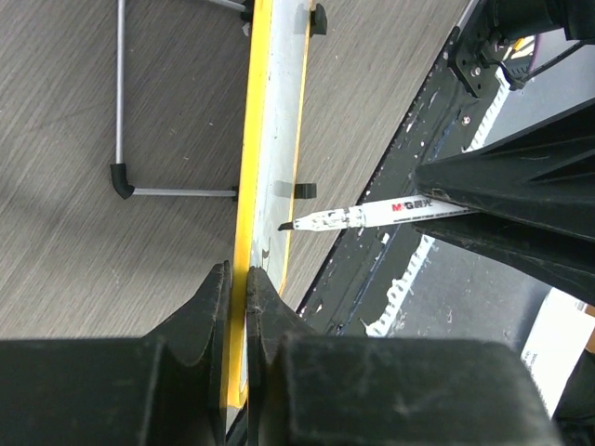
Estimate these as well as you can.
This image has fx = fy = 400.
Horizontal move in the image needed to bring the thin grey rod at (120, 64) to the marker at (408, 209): right.
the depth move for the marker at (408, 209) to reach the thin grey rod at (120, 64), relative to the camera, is farther
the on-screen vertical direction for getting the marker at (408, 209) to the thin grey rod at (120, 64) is up
